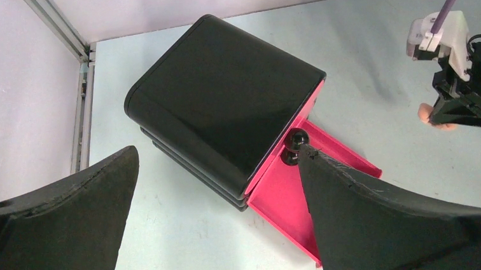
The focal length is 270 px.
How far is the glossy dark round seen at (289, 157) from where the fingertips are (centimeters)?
24.5
